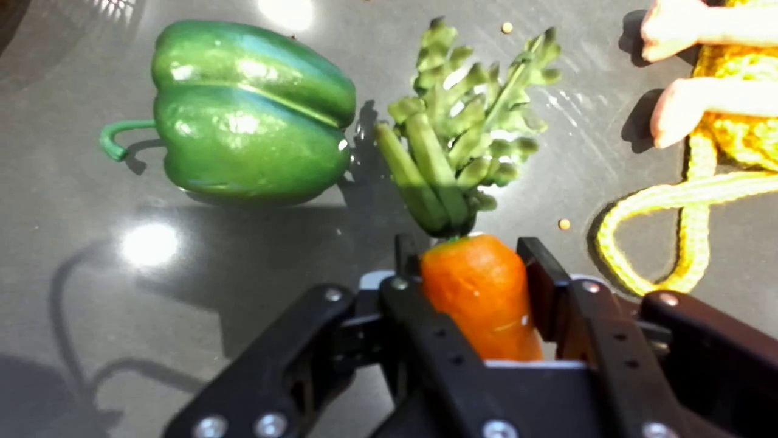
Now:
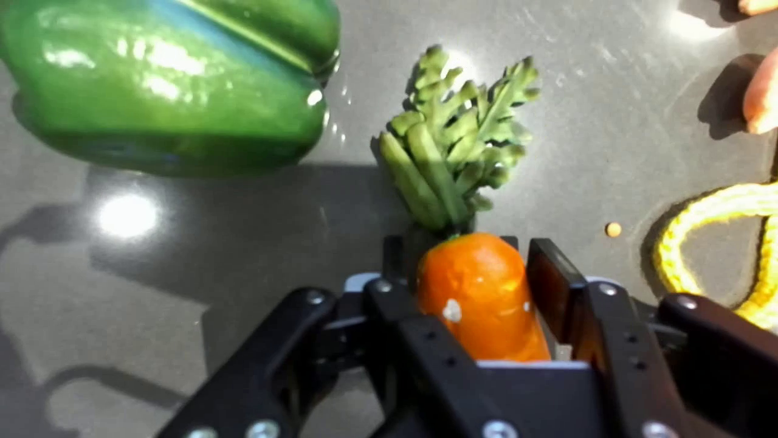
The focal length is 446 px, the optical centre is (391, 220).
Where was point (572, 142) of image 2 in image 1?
[528, 160]
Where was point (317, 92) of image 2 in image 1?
[344, 141]
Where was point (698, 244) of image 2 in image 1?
[630, 232]
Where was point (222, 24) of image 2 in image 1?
[285, 104]
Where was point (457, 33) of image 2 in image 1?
hidden
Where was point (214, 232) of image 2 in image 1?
[269, 241]
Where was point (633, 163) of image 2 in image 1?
[576, 174]
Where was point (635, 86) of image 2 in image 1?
[572, 117]
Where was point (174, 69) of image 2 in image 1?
[259, 134]
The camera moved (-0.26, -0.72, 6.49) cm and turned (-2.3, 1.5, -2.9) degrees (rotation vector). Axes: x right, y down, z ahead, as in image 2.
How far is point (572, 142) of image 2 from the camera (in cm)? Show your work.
Match in image 1: (528, 160)
Lens distortion: small
With the camera's turn undone = (528, 160) rotated by (2.3, -1.5, 2.9) degrees = (519, 149)
Parallax in x = 519 - 572 = -53 px
Pixels from centre = 519 - 391 = 128 px
Depth = (focal length * move right - pixels from centre * move ahead) / parallax = (446 * (-0.26) - 128 * 6.49) / (-53) = (-115.96 - 830.72) / (-53) = -946.68 / (-53) = 17.9 cm
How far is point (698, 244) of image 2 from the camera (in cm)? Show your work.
Match in image 1: (630, 232)
Lens distortion: small
With the camera's turn undone = (630, 232) rotated by (2.3, -1.5, 2.9) degrees = (615, 226)
Parallax in x = 615 - 698 = -83 px
Pixels from centre = 615 - 391 = 224 px
Depth = (focal length * move right - pixels from centre * move ahead) / parallax = (446 * (-0.26) - 224 * 6.49) / (-83) = (-115.96 - 1453.76) / (-83) = -1569.72 / (-83) = 18.9 cm
